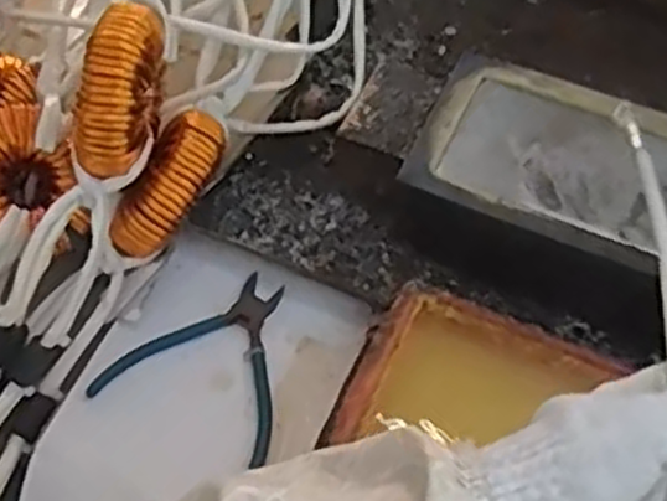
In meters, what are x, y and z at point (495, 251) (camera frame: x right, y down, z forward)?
(0.115, 0.000, 0.675)

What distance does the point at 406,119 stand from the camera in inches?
26.67

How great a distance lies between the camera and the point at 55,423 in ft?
1.985

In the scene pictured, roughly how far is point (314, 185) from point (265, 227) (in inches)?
2.20

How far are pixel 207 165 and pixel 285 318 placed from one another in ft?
0.394

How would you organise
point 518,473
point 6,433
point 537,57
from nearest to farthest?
point 518,473 → point 6,433 → point 537,57

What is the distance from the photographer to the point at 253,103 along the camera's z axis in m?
0.706

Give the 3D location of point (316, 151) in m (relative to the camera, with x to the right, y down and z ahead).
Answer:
(-0.014, -0.079, 0.749)

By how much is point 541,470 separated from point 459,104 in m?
0.357

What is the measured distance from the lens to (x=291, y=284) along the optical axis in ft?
2.200

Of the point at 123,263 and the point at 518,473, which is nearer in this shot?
the point at 518,473

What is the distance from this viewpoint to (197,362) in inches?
24.71

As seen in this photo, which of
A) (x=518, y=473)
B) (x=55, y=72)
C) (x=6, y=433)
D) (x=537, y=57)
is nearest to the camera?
(x=518, y=473)

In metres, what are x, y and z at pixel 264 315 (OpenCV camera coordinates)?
(-0.049, 0.045, 0.655)

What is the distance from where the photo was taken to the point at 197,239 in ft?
2.216

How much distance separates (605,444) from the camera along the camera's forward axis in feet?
1.195

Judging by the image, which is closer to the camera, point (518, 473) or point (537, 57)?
point (518, 473)

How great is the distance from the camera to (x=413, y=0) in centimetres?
86.6

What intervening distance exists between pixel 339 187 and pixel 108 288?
197mm

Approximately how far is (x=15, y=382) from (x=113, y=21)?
0.234 metres

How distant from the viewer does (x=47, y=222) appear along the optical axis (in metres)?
0.581

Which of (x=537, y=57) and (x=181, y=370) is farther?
(x=537, y=57)

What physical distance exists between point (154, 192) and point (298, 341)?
0.143m
